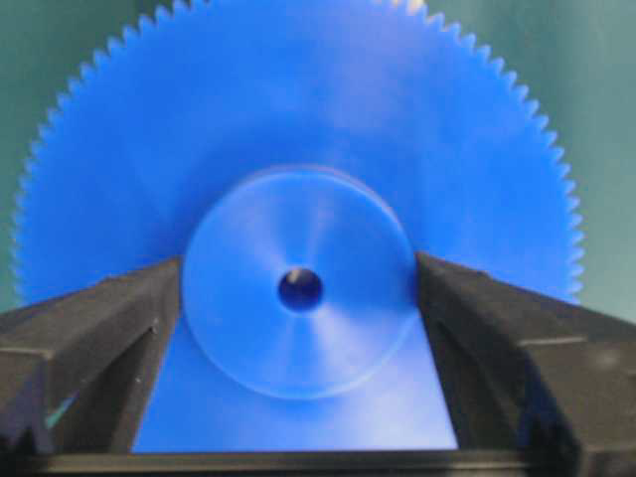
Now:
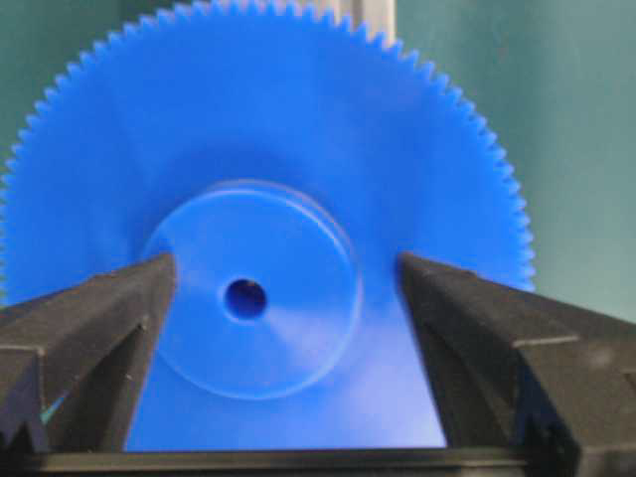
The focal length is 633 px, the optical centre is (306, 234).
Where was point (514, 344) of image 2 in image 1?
on the gripper
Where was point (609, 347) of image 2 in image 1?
on the gripper
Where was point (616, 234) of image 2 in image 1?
out of view
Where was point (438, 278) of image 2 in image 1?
on the gripper
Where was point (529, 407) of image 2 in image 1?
on the gripper
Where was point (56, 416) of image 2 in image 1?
on the gripper
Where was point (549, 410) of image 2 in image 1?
on the gripper
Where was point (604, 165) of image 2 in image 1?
out of view
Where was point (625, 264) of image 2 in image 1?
out of view
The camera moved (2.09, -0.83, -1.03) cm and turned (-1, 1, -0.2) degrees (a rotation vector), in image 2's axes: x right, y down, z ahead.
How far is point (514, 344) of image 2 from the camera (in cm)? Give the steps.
Same point in image 1: it moves with the camera, so can't triangulate
Depth ≈ 9.6 cm
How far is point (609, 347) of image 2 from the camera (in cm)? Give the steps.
Same point in image 1: it moves with the camera, so can't triangulate
Depth ≈ 9.3 cm
